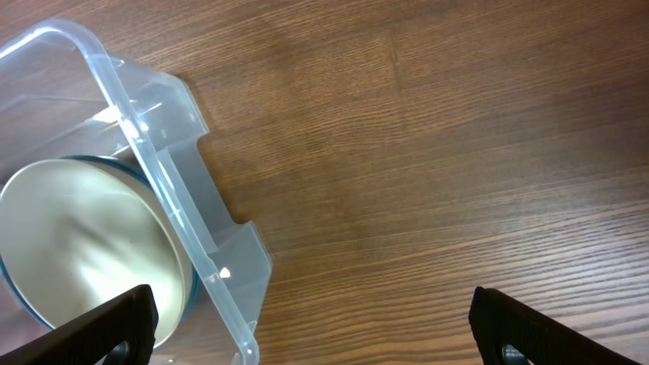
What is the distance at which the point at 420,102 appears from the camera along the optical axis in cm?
31.3

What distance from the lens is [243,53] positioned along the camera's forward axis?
1.049 ft

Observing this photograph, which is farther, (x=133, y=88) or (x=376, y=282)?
(x=376, y=282)

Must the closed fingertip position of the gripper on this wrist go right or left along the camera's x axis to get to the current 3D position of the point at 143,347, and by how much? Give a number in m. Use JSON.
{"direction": "left", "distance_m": 0.048}

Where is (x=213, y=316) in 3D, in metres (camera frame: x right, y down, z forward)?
(-0.128, 0.161, 0.389)

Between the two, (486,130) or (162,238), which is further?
(162,238)

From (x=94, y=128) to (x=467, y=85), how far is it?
1.258ft

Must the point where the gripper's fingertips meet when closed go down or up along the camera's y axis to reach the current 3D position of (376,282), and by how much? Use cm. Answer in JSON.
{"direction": "down", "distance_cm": 7.5}

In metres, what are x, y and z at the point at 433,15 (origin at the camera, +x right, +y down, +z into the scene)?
(0.101, -0.150, 0.296)

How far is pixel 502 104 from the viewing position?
306 mm

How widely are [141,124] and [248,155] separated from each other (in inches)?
5.27

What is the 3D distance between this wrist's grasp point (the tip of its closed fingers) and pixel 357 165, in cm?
24.6

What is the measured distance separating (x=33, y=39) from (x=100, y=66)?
0.134 ft

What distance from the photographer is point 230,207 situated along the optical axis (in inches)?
14.02

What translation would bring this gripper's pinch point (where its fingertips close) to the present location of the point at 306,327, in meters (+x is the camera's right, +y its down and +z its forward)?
(-0.017, 0.135, 0.285)

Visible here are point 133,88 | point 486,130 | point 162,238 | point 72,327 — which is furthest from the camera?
point 162,238

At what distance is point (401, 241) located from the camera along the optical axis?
34.5 centimetres

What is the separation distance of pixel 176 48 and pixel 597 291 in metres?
0.493

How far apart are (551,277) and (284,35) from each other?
362mm

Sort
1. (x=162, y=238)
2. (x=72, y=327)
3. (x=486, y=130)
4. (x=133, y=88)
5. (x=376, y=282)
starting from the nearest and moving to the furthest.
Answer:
(x=72, y=327) < (x=133, y=88) < (x=486, y=130) < (x=162, y=238) < (x=376, y=282)

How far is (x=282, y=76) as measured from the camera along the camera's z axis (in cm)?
32.1

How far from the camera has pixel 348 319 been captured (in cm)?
37.2

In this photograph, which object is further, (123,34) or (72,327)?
(123,34)

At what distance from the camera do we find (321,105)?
323 millimetres

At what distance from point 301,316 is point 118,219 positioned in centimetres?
22.5

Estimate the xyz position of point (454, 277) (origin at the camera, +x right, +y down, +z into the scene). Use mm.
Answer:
(141, 102, 347)

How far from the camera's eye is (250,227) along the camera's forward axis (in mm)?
354
